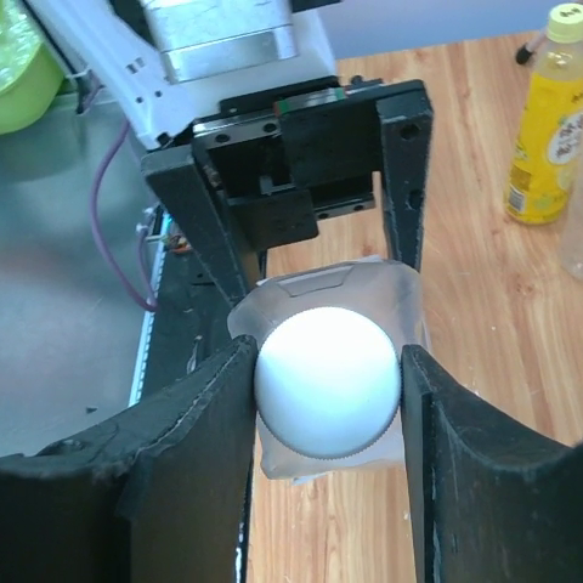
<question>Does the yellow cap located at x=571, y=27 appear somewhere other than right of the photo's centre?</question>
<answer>No.</answer>
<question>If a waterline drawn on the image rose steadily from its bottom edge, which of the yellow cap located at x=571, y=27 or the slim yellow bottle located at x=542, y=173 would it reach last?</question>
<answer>The yellow cap.</answer>
